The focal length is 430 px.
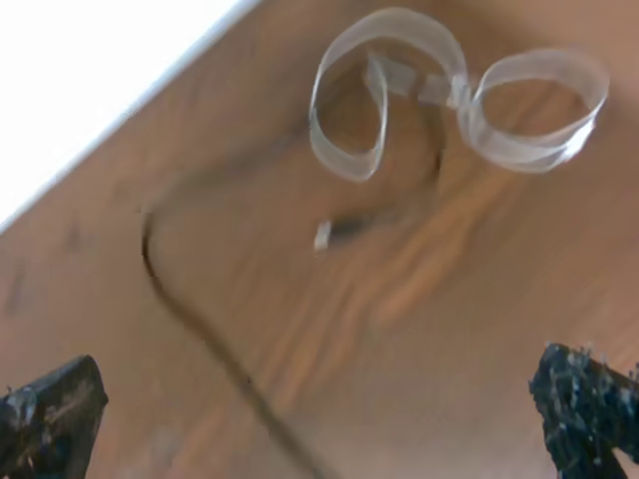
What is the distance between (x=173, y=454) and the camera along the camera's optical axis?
373mm

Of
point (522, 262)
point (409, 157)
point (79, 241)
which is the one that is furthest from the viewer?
point (79, 241)

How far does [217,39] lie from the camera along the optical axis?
467 mm

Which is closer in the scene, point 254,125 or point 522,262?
point 522,262

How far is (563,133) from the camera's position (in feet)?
1.187

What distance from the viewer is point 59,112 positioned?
422 mm

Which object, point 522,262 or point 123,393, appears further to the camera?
point 123,393

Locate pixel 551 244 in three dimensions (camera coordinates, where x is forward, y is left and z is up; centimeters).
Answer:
(34.6, -18.4, -0.4)

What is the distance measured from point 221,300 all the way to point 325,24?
296 mm

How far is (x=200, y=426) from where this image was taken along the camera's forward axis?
1.227ft

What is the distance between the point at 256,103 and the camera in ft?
1.436

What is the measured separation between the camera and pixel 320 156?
0.408 meters

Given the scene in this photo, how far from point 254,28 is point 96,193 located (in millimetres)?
246

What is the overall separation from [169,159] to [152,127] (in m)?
0.047

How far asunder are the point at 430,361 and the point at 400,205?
0.434 ft

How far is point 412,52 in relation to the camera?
411 millimetres

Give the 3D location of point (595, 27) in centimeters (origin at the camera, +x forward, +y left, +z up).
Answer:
(32.3, -20.5, 15.8)

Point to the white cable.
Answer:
[445,91]
